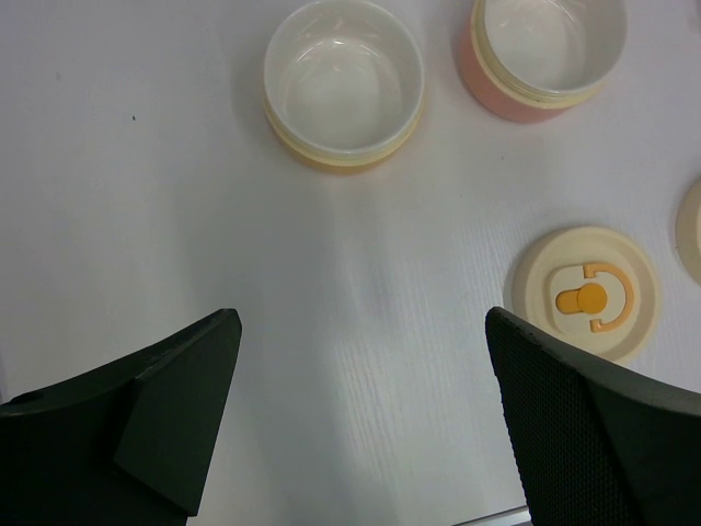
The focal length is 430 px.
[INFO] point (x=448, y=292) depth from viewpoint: 0.34 m.
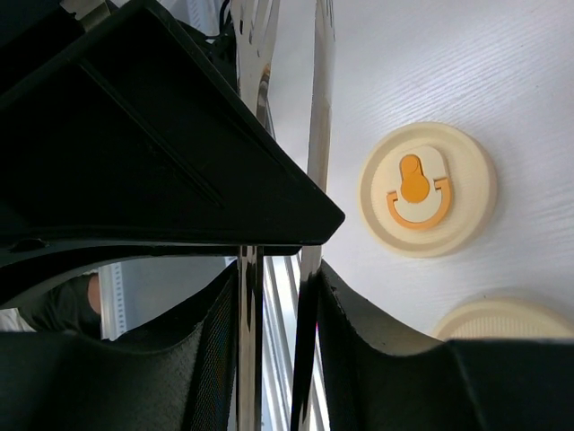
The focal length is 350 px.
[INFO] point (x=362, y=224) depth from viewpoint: 0.35 m.
